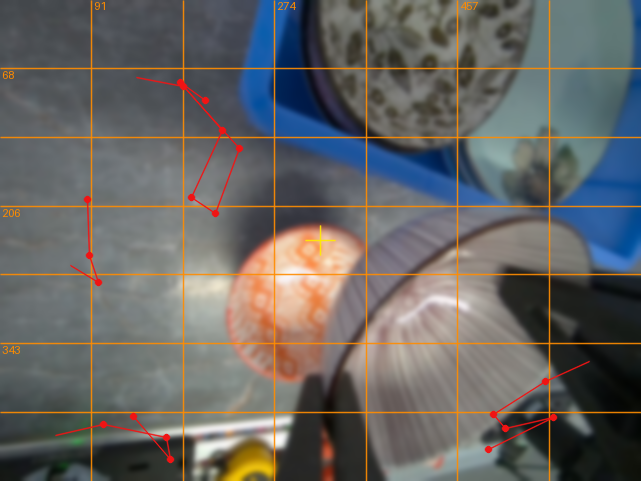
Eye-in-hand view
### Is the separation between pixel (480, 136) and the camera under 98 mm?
no

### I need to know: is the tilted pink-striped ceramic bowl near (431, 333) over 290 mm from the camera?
no

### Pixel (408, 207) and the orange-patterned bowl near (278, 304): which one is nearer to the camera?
the orange-patterned bowl near (278, 304)

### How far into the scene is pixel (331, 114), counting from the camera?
155 mm

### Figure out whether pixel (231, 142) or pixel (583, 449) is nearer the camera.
pixel (231, 142)

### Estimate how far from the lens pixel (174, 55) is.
184 mm

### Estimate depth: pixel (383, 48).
177 mm

